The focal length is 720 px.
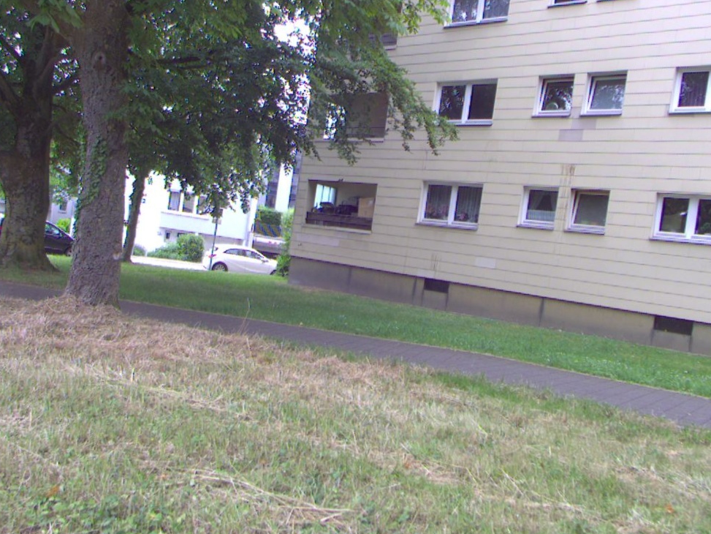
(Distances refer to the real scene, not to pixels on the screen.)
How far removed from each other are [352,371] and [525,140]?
12.4 meters

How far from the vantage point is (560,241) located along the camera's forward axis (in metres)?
17.3

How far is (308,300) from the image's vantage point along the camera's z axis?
58.1 ft

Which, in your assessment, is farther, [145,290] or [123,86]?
[145,290]

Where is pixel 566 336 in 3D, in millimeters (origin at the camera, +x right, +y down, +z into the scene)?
(4527, 1433, 15643)

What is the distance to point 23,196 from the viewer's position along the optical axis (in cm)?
1581

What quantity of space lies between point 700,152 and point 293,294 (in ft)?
33.1

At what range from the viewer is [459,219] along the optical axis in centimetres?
1956

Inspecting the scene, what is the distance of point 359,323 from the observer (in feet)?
42.3

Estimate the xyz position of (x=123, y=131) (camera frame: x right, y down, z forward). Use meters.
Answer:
(-2.74, -1.53, 8.42)

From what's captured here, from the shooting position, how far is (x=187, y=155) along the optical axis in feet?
61.1

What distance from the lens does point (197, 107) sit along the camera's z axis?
1858 cm

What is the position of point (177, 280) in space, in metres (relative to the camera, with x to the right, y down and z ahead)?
(-5.05, 0.36, 20.32)

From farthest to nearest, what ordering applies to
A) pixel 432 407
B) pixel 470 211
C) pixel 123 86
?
pixel 470 211 > pixel 123 86 > pixel 432 407

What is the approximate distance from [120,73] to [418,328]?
24.3 ft

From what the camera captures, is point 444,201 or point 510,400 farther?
point 444,201

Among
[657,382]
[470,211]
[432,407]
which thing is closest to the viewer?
[432,407]

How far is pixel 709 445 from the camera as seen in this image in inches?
251

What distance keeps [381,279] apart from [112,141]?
13038 mm

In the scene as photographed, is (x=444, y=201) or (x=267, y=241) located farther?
(x=267, y=241)

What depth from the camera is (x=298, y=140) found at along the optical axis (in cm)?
1775

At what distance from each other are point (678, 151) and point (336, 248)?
991cm

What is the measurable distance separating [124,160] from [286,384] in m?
3.96
